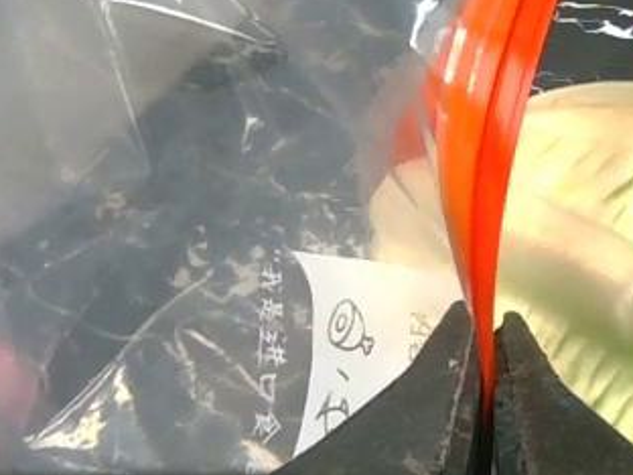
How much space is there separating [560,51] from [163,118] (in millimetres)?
181

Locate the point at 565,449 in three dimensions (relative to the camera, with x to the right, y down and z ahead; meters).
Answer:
(0.024, 0.021, 0.084)

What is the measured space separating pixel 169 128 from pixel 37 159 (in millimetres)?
51

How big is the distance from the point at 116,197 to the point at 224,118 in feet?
0.174

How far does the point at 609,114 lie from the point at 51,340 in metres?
0.263

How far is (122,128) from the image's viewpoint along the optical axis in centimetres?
37.4

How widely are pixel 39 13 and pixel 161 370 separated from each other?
14.0cm

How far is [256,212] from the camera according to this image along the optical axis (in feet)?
1.172

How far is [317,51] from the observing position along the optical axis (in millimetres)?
372

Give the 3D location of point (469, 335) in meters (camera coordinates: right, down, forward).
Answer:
(0.022, 0.014, 0.124)

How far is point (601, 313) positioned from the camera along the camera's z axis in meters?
0.153

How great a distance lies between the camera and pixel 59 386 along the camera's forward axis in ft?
1.182

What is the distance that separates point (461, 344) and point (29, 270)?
0.936ft

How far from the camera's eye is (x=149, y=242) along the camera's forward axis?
1.209ft

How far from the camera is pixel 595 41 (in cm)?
39.9

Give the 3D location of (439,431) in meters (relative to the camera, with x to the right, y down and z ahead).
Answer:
(0.013, 0.021, 0.093)

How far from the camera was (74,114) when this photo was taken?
1.209 ft

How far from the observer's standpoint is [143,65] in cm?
36.8
